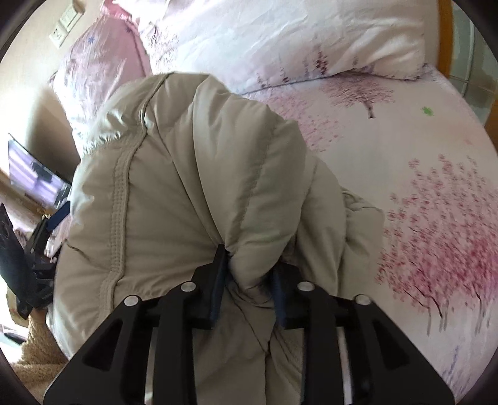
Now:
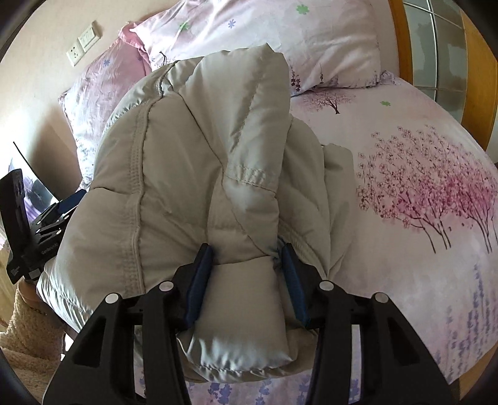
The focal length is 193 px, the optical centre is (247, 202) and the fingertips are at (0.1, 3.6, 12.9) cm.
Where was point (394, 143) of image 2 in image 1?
[432, 182]
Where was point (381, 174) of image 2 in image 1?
[410, 231]
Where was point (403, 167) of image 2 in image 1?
[436, 224]
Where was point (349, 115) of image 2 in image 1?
[384, 122]
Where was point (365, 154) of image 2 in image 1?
[398, 195]
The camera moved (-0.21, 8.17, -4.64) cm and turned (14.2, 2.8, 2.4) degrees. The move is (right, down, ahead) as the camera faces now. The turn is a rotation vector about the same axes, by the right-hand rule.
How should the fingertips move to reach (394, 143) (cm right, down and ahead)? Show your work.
In image 1: (432, 182)
Lens distortion: too large to triangulate
Estimated depth ≈ 19.0 cm
Right of the camera ≈ 19.4 cm
Down from the camera ≈ -7.7 cm
From the fingertips = (right, down, depth) − fingertips = (19.4, -7.7, 19.0) − (0.1, 3.6, 12.9) = (19.3, -11.3, 6.1) cm
Between the fingers? no
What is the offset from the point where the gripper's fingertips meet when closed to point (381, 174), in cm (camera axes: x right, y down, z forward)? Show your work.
In image 1: (410, 231)
Lens distortion: too large to triangulate
Estimated depth ≈ 17.2 cm
Right of the camera ≈ 14.7 cm
Down from the camera ≈ -3.0 cm
From the fingertips = (right, down, depth) − fingertips = (14.7, -3.0, 17.2) − (0.1, 3.6, 12.9) = (14.6, -6.6, 4.3) cm
Between the fingers? no
